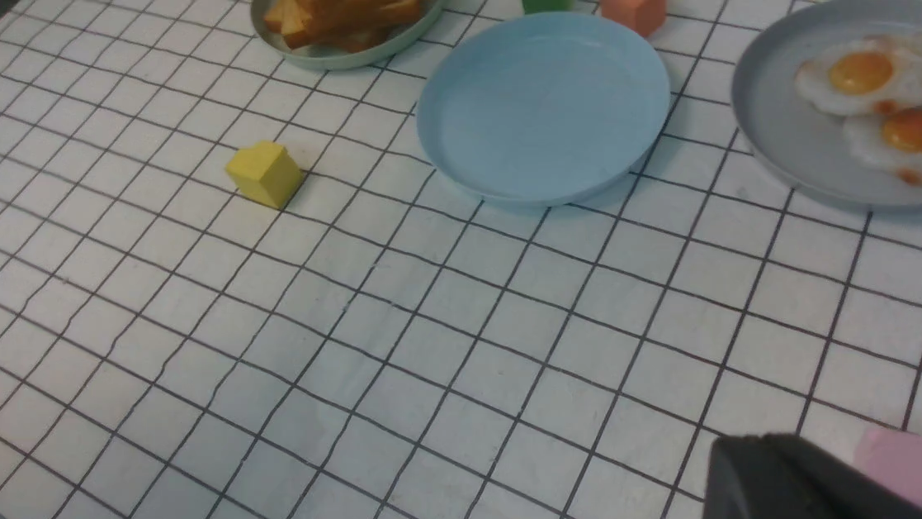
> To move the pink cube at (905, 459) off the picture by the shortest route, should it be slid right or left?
right
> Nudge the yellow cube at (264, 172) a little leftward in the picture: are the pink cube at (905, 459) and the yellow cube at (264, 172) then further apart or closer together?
further apart
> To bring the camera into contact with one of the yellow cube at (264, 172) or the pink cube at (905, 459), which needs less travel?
the pink cube
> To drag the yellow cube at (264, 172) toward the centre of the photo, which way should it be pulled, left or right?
right
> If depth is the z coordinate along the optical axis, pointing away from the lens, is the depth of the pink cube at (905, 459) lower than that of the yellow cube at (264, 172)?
yes
